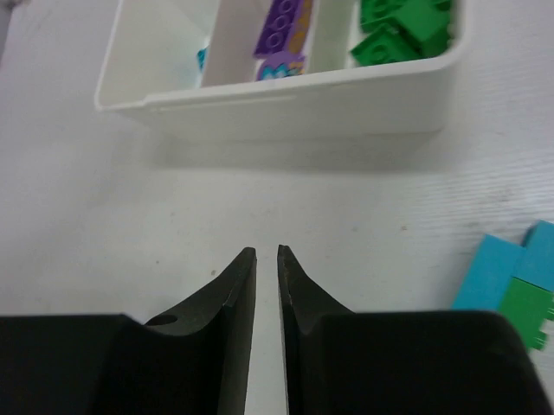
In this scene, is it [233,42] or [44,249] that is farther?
[44,249]

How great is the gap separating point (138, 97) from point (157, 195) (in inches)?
3.93

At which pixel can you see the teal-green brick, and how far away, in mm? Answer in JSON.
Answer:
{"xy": [498, 272], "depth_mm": 174}

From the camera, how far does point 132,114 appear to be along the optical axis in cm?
26.8

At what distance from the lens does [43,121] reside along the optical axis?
502 millimetres

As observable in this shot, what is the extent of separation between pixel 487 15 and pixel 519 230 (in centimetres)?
14.8

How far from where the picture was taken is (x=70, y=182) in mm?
434

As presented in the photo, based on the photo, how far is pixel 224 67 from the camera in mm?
271

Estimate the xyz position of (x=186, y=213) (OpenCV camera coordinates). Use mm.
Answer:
(-88, 4, 327)

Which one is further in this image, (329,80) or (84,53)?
(84,53)

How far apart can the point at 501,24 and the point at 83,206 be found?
0.443m

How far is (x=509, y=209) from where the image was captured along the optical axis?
0.665ft

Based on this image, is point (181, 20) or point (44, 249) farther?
point (44, 249)

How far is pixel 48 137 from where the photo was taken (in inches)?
19.11

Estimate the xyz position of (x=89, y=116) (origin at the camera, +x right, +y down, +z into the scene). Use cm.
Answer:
(-24.7, -12.3, 44.3)

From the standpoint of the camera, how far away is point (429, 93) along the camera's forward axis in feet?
0.568

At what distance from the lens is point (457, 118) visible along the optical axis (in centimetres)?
22.7

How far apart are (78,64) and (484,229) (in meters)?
0.545
